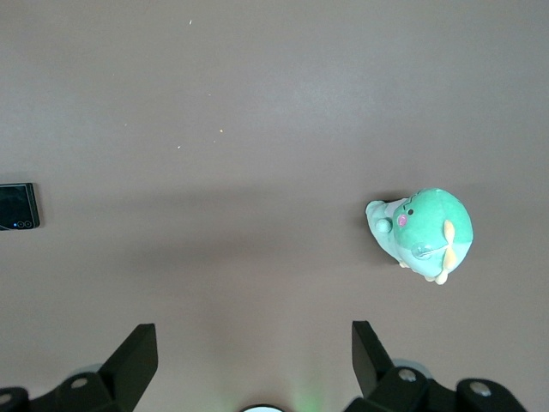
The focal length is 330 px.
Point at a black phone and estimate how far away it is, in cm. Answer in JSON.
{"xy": [18, 201], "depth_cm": 59.1}
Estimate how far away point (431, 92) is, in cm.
56.6
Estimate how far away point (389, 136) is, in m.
0.58
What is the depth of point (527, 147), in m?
0.58
